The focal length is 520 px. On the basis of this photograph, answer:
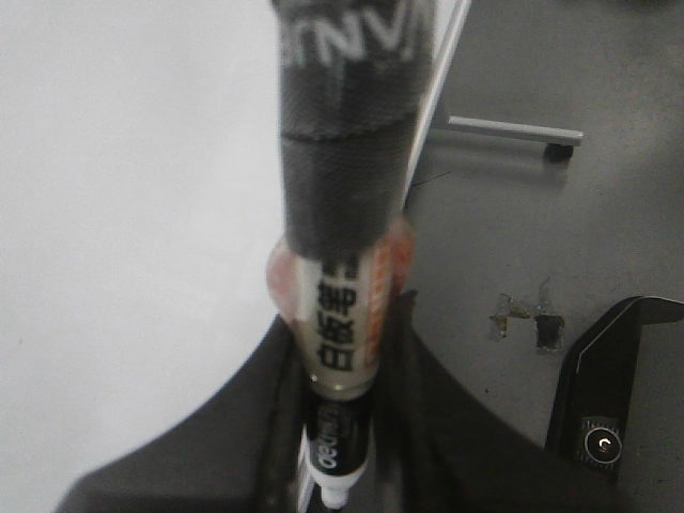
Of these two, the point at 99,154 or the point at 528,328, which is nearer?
the point at 99,154

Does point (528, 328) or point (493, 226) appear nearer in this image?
point (528, 328)

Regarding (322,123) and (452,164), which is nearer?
(322,123)

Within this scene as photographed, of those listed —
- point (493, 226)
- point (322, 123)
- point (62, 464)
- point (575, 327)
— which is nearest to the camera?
point (322, 123)

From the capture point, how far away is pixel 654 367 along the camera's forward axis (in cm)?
76.1

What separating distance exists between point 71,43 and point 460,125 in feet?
3.166

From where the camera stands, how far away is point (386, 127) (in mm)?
63

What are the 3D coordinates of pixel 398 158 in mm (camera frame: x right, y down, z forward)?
(7, -10, 69)

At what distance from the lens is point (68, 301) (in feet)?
0.985

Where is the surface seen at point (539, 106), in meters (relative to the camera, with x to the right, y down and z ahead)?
(0.459, -0.296, 1.232)

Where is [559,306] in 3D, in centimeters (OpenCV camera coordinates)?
(42.6, 14.4, 103.8)

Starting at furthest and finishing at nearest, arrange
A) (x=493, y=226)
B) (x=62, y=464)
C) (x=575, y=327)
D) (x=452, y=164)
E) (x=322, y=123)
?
1. (x=452, y=164)
2. (x=493, y=226)
3. (x=575, y=327)
4. (x=62, y=464)
5. (x=322, y=123)

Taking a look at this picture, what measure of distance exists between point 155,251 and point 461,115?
1076 mm

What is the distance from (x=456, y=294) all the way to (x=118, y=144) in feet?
2.929

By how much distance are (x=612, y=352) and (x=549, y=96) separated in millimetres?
634

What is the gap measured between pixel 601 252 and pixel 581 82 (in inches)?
16.75

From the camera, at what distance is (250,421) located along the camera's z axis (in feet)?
0.241

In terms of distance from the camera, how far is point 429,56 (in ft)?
0.217

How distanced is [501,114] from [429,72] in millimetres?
1266

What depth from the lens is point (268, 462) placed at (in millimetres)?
63

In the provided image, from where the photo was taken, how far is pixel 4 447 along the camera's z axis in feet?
0.914

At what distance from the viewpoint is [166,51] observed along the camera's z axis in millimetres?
330

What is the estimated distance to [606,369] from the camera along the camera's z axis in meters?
0.858
